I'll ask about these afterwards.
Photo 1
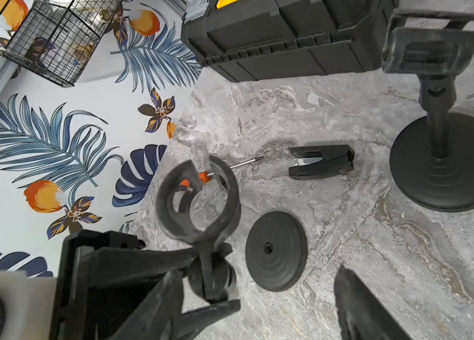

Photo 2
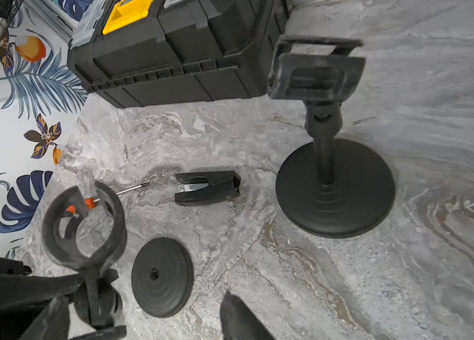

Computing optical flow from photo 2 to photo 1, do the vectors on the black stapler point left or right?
right
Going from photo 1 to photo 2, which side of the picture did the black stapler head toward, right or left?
left
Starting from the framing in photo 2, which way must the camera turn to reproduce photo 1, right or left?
left
